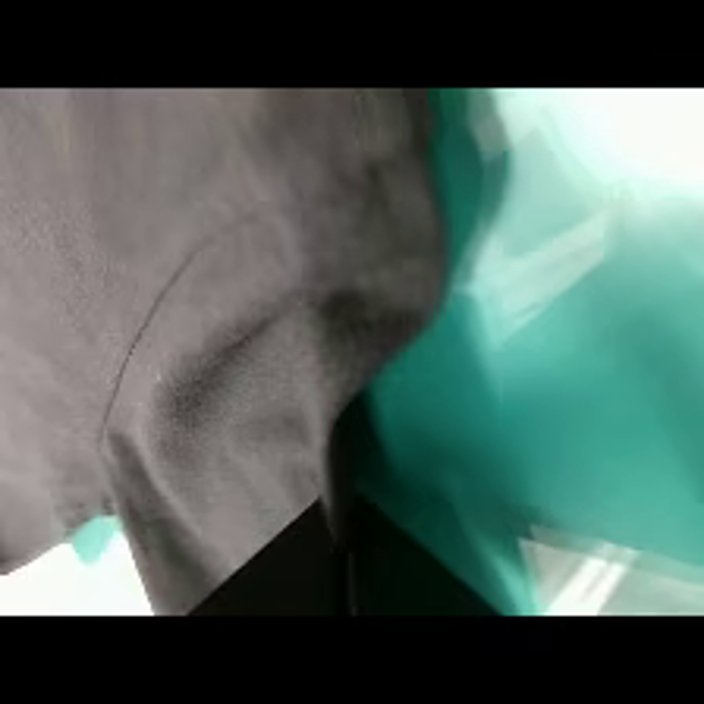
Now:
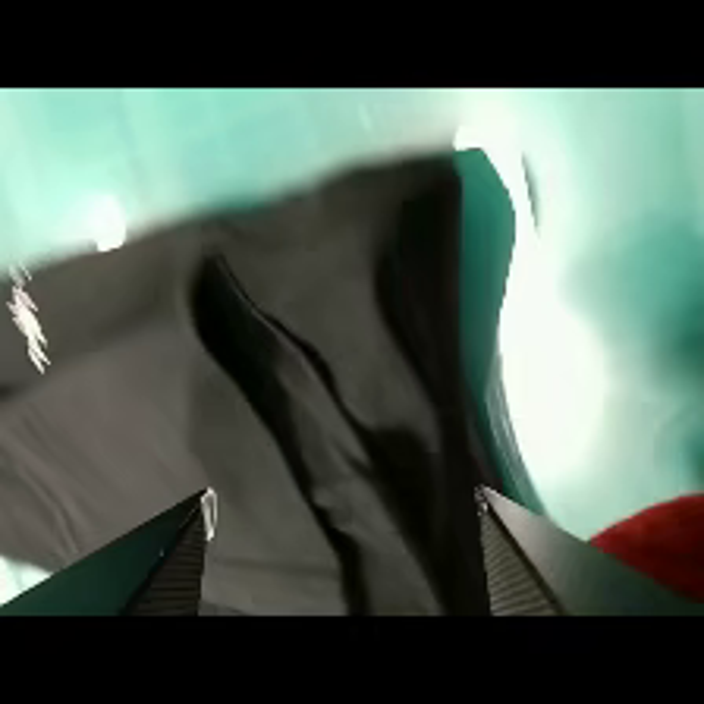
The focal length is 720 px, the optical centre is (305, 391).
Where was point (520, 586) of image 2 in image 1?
on the gripper
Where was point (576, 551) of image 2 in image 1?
on the gripper
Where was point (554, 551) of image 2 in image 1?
on the gripper
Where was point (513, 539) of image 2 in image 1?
on the gripper
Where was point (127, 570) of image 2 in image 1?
on the gripper
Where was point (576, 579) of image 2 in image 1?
on the gripper
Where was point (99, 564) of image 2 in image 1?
on the gripper
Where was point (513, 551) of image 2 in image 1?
on the gripper
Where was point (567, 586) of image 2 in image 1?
on the gripper
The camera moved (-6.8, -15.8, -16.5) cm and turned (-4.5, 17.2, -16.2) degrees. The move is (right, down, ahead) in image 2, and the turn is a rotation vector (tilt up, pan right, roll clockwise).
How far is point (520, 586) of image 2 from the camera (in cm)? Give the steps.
In image 1: it moves with the camera, so can't triangulate
Depth by eye ≈ 14.0 cm
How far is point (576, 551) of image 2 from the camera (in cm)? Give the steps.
In image 1: it moves with the camera, so can't triangulate
Depth by eye ≈ 12.4 cm
